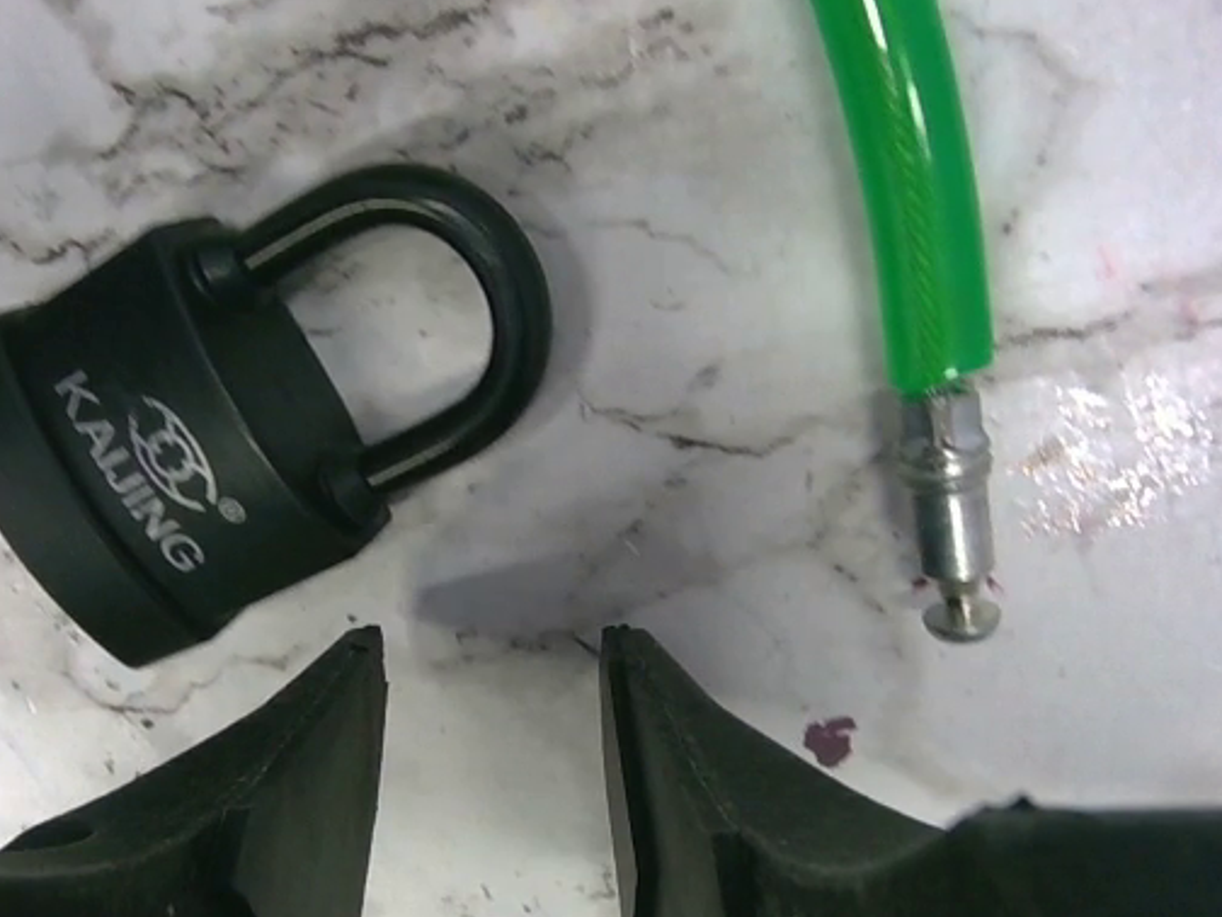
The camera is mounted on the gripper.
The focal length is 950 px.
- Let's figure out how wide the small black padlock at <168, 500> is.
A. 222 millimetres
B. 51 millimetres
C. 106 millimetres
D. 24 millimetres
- B
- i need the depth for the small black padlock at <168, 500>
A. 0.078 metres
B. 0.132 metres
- B
